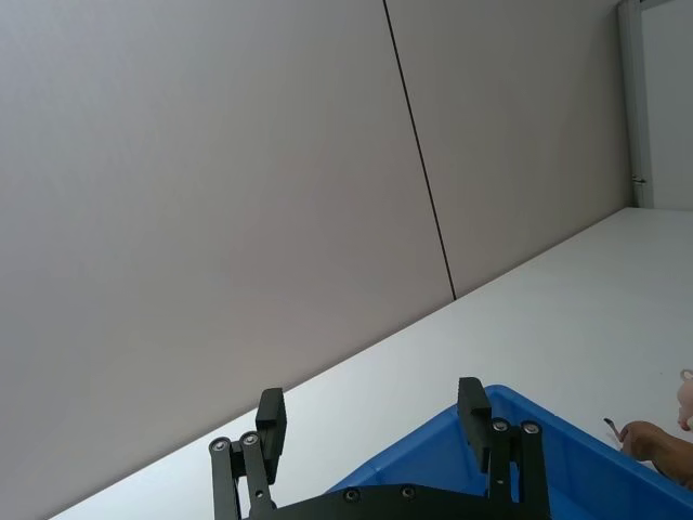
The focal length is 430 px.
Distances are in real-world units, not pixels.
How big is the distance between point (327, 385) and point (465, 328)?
0.648 feet

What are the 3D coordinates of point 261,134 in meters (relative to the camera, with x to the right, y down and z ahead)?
(-0.101, -0.138, 0.495)

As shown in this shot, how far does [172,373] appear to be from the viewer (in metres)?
0.482

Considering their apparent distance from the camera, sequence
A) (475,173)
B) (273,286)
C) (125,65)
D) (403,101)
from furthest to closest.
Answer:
(475,173)
(403,101)
(273,286)
(125,65)

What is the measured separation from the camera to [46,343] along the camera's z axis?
42.0cm

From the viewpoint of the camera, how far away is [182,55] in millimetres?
448

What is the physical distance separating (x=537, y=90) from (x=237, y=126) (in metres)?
0.468

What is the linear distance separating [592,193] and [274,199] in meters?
0.578

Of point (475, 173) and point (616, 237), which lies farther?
point (616, 237)

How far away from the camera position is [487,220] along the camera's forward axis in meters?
0.663

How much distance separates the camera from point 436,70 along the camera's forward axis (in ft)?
1.907

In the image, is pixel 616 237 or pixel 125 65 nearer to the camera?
pixel 125 65

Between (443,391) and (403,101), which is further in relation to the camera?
(403,101)

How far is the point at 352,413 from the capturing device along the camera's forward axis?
47.5 centimetres

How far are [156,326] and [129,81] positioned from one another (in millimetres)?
258

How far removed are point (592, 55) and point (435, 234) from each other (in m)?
0.409

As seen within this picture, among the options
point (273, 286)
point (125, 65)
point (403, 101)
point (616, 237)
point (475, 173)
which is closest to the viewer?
point (125, 65)

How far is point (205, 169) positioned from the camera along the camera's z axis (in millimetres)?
474

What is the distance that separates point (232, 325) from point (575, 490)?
1.225ft

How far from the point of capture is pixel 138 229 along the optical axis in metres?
0.450

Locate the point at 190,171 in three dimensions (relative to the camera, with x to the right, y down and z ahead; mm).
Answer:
(-174, -90, 467)

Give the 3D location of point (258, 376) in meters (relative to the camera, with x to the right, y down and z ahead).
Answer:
(-0.113, 0.153, 0.533)

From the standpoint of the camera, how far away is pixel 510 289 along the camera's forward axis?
637 millimetres
